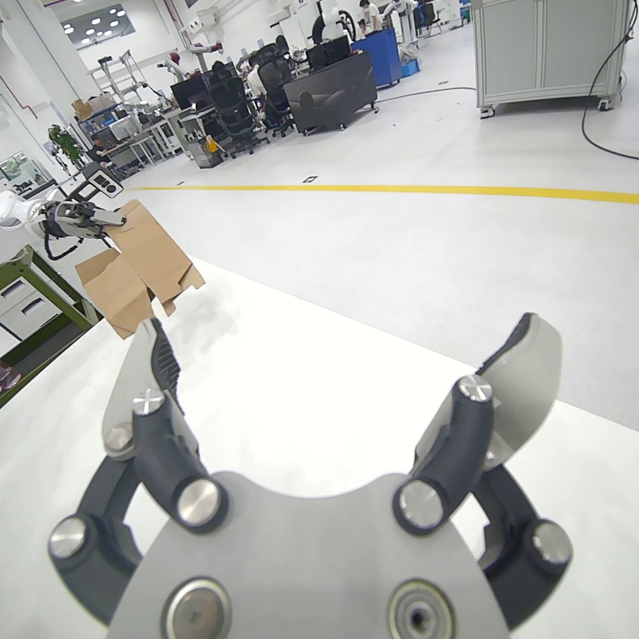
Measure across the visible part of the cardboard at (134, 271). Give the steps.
True size ≈ 15.7 cm
Endpoints: (95, 305), (172, 239)
Size in pixels = sqrt((172 - 95)^2 + (305 - 239)^2) = 101 px
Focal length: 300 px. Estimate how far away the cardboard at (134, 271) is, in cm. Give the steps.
Depth = focal length * true size / size in pixels = 300 * 15.7 / 101 = 46.6 cm
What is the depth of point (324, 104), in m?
3.06
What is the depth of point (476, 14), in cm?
170.1
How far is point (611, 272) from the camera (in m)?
1.05
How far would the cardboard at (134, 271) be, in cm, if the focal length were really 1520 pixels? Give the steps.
Depth = focal length * true size / size in pixels = 1520 * 15.7 / 101 = 236.3 cm
